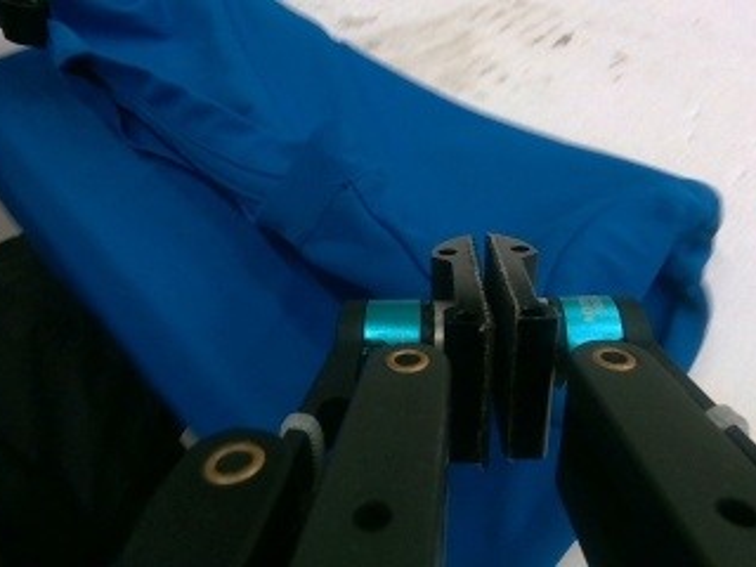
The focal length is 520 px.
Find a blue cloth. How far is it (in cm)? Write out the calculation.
Location: (242, 180)
Endpoints: (17, 217), (717, 217)
Apparent size = 717 - 17 = 700 px
Real size ≈ 26.2 cm
Distance = focal length · real size / apparent size = 520 · 26.2 / 700 = 19.5 cm
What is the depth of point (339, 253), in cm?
16.7
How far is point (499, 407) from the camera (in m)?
0.092
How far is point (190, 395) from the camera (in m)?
0.137
